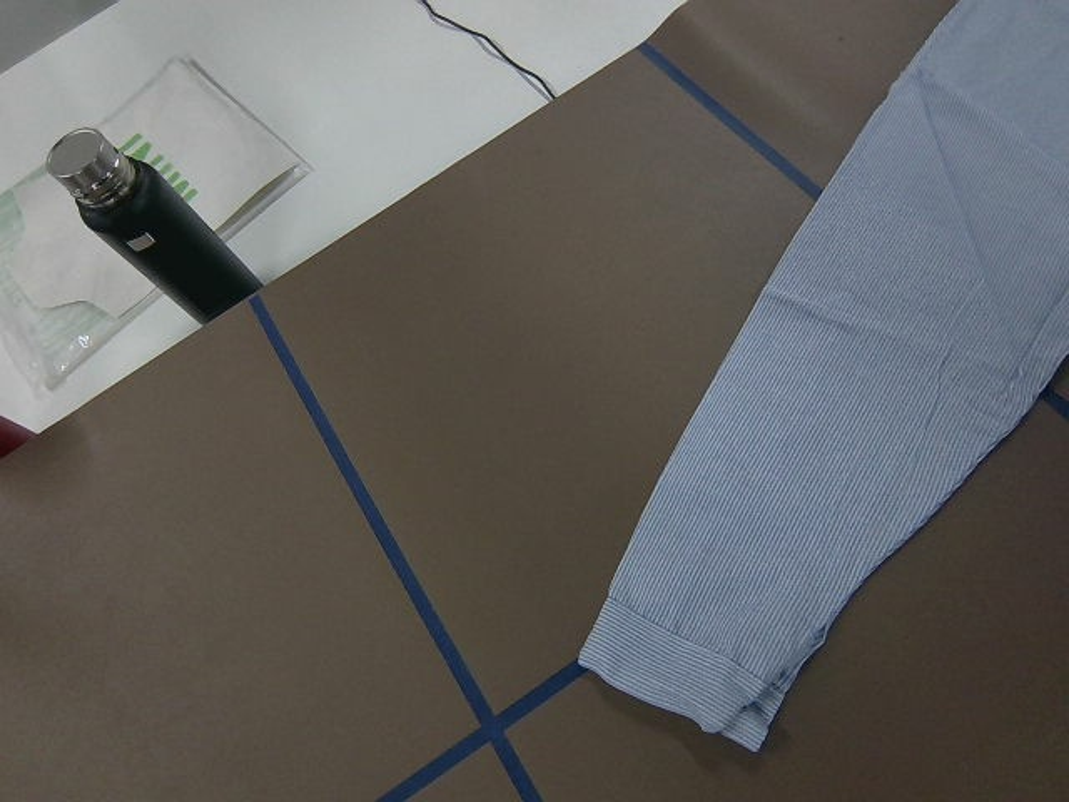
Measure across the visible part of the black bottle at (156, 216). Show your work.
Actual span ≈ 6.4 cm
Endpoints: (121, 252), (177, 196)
Span in the image = sqrt((177 - 121)^2 + (252 - 196)^2) = 79 px
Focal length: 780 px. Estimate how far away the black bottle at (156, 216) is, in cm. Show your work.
Depth = focal length * actual span / span in the image = 780 * 6.4 / 79 = 63.2 cm
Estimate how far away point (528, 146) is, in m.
0.659
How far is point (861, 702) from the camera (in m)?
0.440
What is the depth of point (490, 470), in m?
0.544
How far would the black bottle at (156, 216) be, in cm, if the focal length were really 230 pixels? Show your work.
Depth = focal length * actual span / span in the image = 230 * 6.4 / 79 = 18.6 cm
